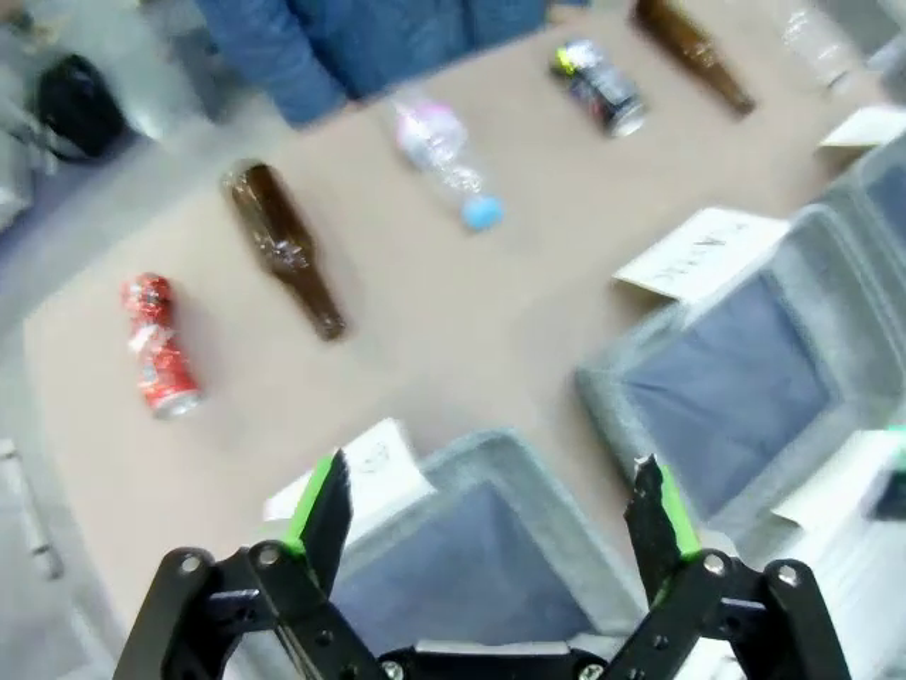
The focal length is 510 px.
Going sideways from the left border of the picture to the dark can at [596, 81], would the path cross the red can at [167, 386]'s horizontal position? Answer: Yes
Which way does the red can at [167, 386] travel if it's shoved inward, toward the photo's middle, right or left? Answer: Right
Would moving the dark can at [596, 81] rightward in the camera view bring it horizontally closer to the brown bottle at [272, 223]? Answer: No
